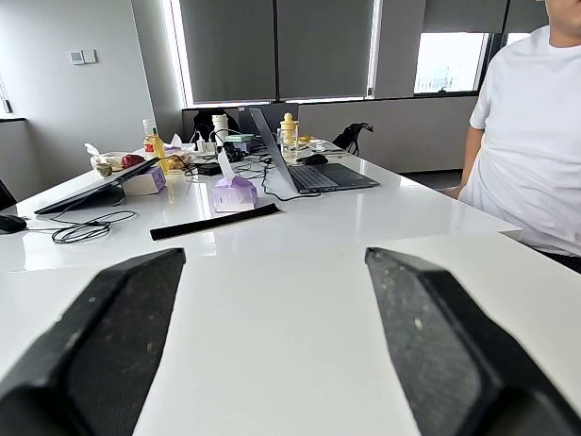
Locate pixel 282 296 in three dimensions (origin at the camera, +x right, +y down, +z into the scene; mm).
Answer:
(-11, 103, 366)

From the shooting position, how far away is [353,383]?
24.8 cm

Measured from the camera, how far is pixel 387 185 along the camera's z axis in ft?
2.808

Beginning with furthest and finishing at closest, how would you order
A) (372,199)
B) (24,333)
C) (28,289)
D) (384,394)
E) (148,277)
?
1. (372,199)
2. (28,289)
3. (24,333)
4. (384,394)
5. (148,277)

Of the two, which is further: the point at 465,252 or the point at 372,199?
the point at 372,199

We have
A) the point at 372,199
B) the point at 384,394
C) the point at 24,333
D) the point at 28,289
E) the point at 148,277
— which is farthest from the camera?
the point at 372,199

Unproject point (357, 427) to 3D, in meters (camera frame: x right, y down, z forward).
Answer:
(0.052, 0.162, 0.213)

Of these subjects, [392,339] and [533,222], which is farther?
[533,222]

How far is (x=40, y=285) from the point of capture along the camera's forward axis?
0.405 meters

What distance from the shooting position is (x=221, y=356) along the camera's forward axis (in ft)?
0.913

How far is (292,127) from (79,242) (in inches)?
35.43

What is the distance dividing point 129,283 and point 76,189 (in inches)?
42.34

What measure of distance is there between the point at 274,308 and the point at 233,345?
0.071 meters

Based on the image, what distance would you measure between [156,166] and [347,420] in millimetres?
899

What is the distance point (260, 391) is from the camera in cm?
24.2

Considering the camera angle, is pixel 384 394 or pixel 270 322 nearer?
pixel 384 394

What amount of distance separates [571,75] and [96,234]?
108.2 centimetres

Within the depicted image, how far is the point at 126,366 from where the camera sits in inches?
2.49

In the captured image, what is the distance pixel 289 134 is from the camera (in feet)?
4.033

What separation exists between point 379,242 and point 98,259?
485 mm

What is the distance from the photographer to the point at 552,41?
2.277 feet

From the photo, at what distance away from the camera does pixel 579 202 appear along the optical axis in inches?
27.58

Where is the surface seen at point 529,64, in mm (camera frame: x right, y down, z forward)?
(585, -373, 738)
